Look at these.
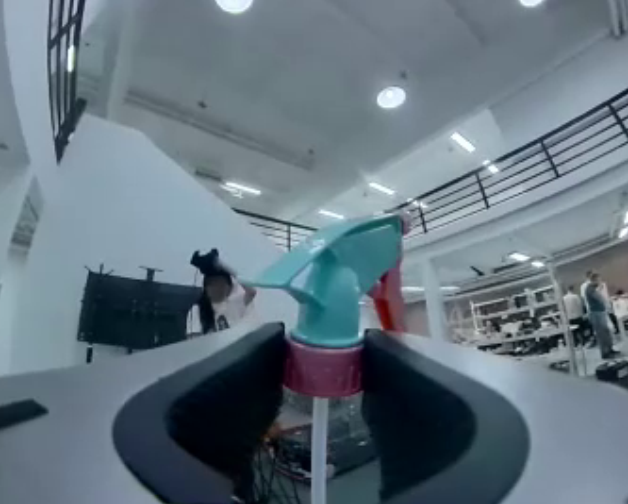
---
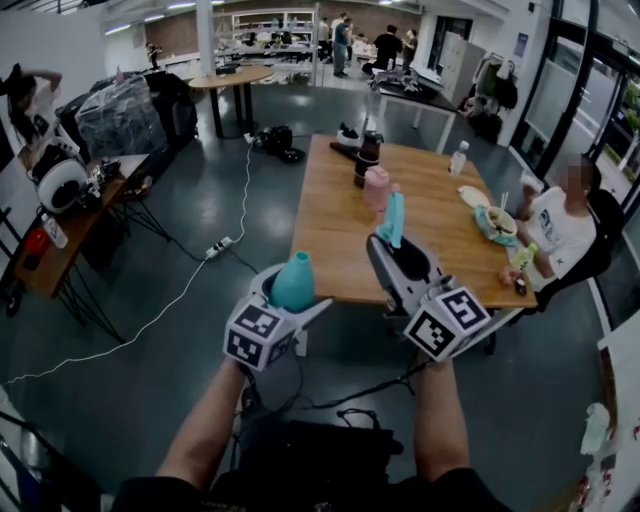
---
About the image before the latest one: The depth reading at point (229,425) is 0.079 m.
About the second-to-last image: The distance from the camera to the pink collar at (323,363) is 0.098 m.
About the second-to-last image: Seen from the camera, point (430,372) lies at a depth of 0.073 m.
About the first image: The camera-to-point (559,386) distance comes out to 0.055 m.
